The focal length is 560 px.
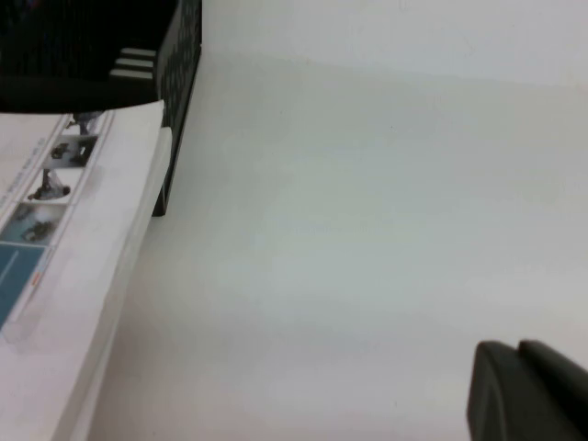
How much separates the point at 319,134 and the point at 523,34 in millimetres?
251

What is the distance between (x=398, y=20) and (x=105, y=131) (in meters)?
0.351

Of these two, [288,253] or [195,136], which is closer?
[288,253]

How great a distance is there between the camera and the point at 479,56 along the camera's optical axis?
57.8cm

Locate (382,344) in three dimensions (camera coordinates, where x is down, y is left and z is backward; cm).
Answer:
(6.3, -5.1, -31.6)

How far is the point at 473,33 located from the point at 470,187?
20.4cm

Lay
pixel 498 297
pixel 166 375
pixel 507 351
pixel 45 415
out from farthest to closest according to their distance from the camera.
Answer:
pixel 498 297, pixel 166 375, pixel 45 415, pixel 507 351

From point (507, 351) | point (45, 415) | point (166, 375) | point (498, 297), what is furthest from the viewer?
point (498, 297)

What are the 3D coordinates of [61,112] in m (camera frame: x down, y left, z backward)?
(-0.068, 0.131, -0.318)

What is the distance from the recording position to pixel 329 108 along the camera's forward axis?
51.4cm

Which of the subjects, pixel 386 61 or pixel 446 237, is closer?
pixel 446 237

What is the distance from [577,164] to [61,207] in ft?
1.401

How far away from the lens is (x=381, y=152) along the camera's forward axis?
0.470 metres

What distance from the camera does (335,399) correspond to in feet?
0.933

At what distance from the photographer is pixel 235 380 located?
0.285 meters

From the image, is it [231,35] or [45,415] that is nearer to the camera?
[45,415]

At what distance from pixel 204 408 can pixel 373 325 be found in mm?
109

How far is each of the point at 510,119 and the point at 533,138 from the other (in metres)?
0.034

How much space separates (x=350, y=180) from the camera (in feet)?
1.423

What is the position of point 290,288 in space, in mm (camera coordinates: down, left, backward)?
(34, 1, -337)

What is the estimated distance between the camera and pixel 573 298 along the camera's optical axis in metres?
0.364

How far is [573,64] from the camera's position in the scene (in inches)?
22.89

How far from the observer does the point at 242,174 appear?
42.1cm
